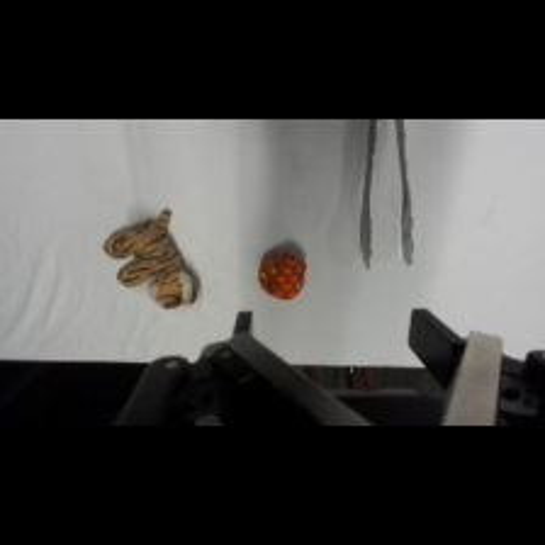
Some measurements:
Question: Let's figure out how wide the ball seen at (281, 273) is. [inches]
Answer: ~2.4 inches

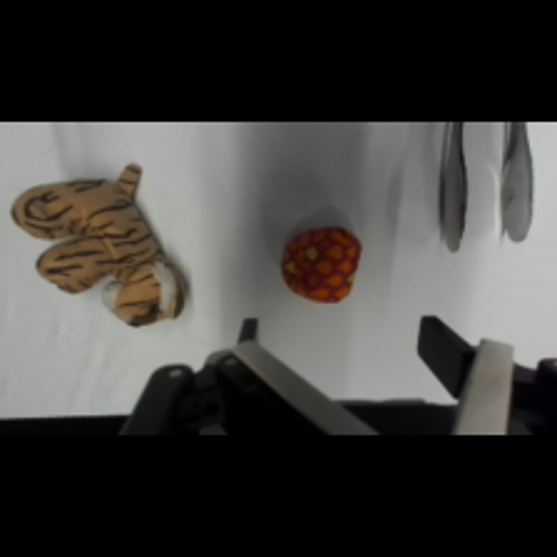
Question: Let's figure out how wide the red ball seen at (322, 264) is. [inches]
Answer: ~2.5 inches

